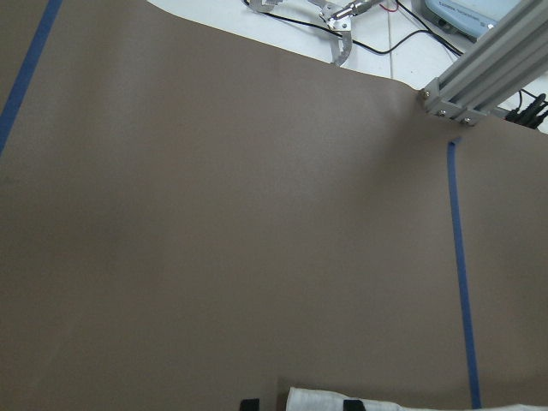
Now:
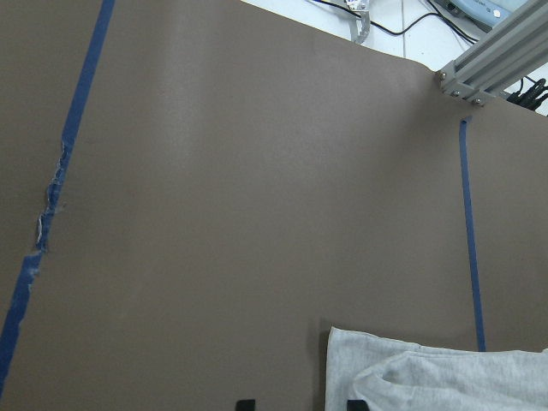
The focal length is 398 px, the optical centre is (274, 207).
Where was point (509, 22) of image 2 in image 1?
[495, 32]
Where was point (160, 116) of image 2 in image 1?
[98, 149]
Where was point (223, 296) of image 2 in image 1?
[160, 356]
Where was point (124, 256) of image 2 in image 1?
[43, 311]
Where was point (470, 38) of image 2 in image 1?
[464, 55]
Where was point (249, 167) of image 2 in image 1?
[200, 203]
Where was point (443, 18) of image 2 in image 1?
[433, 35]
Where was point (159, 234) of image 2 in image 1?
[88, 284]
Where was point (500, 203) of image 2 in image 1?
[496, 233]
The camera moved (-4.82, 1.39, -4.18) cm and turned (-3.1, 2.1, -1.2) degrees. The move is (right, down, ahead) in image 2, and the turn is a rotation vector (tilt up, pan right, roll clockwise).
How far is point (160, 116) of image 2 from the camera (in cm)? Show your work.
Match in image 1: (98, 149)
Lens distortion: small
With the camera's turn undone = (98, 149) rotated by (3.1, -2.1, 1.2) degrees = (80, 122)
Shift in x = 80 - 160 = -80 px
Pixels from centre = 80 - 274 = -194 px
Depth = (focal length * move right - pixels from centre * move ahead) / shift = (398 * (-4.82) - (-194) * (-4.18)) / (-80) = (-1918.36 - 810.92) / (-80) = -2729.28 / (-80) = 34.1 cm
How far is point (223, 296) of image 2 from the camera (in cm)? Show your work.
Match in image 1: (160, 356)
Lens distortion: small
With the camera's turn undone = (160, 356) rotated by (3.1, -2.1, 1.2) degrees = (143, 331)
Shift in x = 143 - 223 = -80 px
Pixels from centre = 143 - 274 = -131 px
Depth = (focal length * move right - pixels from centre * move ahead) / shift = (398 * (-4.82) - (-131) * (-4.18)) / (-80) = (-1918.36 - 547.58) / (-80) = -2465.94 / (-80) = 30.8 cm
